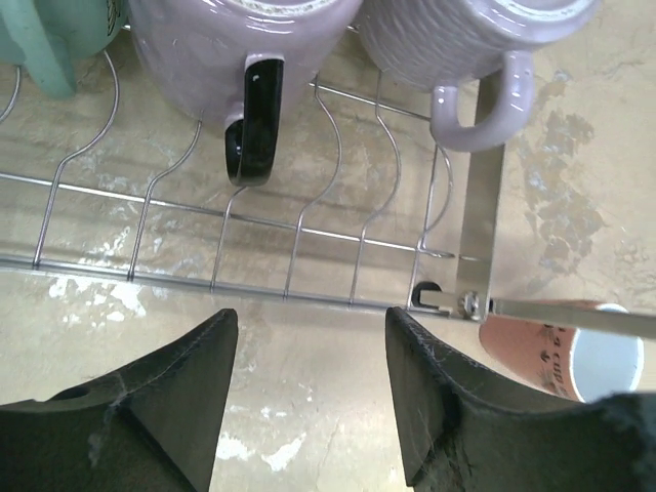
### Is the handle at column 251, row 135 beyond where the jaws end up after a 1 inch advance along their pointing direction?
yes

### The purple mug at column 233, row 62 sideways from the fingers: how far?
Seen from the wrist camera, the purple mug at column 233, row 62 is offset from the fingertips by 1.0 inches to the left.

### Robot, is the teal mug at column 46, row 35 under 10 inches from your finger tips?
yes

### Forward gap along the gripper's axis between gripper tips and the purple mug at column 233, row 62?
For the fingertips to be even with the purple mug at column 233, row 62, the arm must advance 2.3 inches.

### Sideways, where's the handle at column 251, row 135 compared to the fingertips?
The side-to-side move that centers the gripper on the handle at column 251, row 135 is 0.9 inches to the left.

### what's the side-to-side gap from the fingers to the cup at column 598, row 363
Relative to the jaws, the side-to-side position of the cup at column 598, row 363 is 7.4 inches to the right.

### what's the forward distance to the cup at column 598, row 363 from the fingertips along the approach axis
Along the gripper's pointing direction, the cup at column 598, row 363 lies ahead of the fingertips by 1.6 inches.

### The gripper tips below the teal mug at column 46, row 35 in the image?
Yes.

